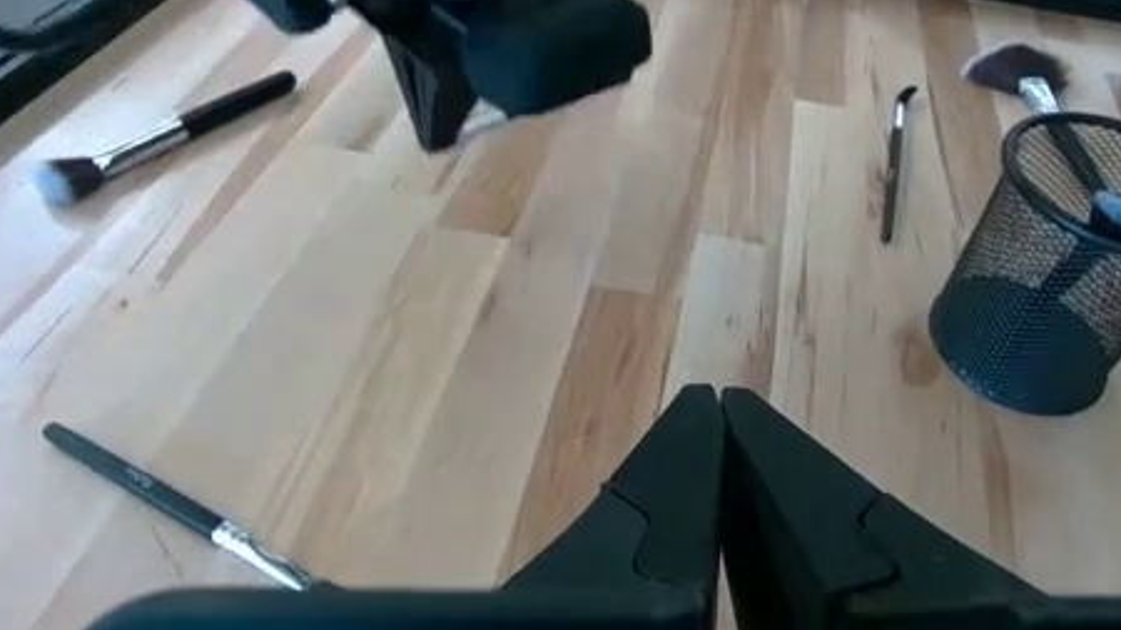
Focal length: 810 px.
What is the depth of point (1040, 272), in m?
0.31
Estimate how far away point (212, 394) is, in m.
0.31
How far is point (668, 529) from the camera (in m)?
0.07
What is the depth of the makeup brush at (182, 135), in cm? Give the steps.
Actual size: about 12.4 cm
Opposite edges: (37, 191), (277, 99)
Apparent size = sqrt((277 - 37)^2 + (191 - 99)^2) = 257 px
Depth = focal length * actual size / apparent size = 810 * 12.4 / 257 = 39.1 cm
